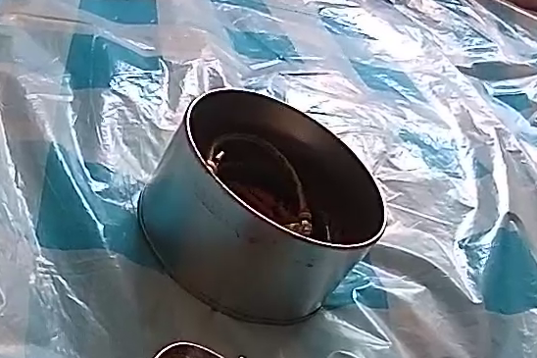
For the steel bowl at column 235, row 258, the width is 0.09m.
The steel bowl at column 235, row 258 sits 0.23m from the camera.
